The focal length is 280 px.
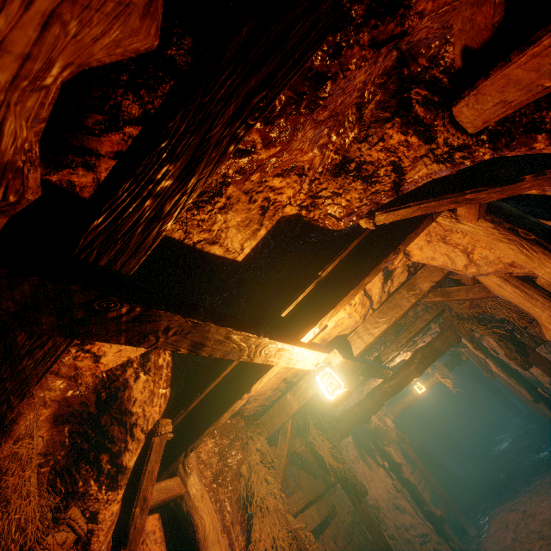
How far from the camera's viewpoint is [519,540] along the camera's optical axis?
677 cm

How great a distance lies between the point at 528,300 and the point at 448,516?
1213 centimetres

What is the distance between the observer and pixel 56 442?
2.20 meters

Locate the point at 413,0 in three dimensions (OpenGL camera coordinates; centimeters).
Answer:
(50, 100, -100)

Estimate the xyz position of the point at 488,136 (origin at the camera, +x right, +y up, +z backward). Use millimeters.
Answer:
(1113, 726, -1438)

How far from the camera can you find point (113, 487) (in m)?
2.32

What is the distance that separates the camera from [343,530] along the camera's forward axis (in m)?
5.13

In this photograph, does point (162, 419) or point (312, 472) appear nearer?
point (162, 419)

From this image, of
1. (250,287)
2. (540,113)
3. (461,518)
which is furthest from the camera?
(461,518)

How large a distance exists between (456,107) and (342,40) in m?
0.64

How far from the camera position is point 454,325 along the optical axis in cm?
538

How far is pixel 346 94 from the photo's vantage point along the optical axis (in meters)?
1.41

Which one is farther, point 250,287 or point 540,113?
point 250,287

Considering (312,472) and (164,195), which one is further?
(312,472)

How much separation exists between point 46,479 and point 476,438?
25.9 meters

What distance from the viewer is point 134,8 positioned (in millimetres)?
529

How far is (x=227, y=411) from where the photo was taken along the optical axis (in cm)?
283

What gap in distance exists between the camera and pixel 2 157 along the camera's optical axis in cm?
50

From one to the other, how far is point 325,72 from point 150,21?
84 centimetres

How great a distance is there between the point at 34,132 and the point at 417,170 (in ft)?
6.06

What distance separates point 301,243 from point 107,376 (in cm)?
194

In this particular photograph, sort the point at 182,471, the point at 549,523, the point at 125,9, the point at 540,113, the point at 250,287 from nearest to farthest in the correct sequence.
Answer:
the point at 125,9 < the point at 540,113 < the point at 250,287 < the point at 182,471 < the point at 549,523

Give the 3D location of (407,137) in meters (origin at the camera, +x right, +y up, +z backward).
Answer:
(0.80, 0.83, -1.66)
